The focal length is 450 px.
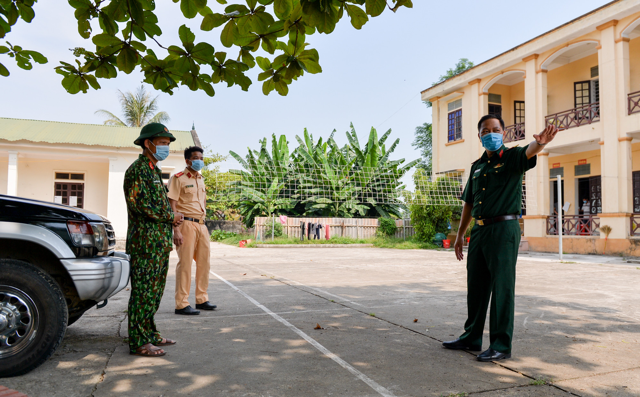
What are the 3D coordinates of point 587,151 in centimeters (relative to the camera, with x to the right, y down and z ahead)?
(1057, -186, 1769)

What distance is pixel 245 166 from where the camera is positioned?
2330 cm

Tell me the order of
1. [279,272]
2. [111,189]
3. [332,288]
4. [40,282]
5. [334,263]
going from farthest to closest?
[111,189]
[334,263]
[279,272]
[332,288]
[40,282]

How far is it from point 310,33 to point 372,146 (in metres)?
19.9

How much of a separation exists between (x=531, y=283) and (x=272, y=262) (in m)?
6.66

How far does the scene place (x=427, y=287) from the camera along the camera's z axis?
746cm

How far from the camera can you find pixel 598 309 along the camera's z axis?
5.50 m

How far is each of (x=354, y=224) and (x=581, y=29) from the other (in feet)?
42.9

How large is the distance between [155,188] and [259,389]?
1.78 meters

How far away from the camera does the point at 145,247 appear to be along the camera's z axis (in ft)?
11.6

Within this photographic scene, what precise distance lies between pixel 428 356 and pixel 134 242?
2.48 m

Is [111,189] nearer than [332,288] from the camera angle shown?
No

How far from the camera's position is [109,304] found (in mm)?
5719

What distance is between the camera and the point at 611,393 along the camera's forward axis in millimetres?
2748

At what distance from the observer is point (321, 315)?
16.6ft

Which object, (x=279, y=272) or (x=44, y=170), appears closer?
(x=279, y=272)

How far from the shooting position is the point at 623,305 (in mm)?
5832

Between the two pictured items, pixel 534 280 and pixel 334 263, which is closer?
pixel 534 280

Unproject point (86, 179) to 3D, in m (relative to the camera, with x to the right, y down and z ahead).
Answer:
(-10.42, -0.85, 20.02)

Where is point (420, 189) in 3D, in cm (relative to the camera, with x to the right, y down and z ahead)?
(465, -43, 2062)

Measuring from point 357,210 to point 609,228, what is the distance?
39.6ft

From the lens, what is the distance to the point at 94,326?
4473 mm

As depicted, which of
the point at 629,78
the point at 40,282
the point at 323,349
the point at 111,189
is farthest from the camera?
the point at 111,189
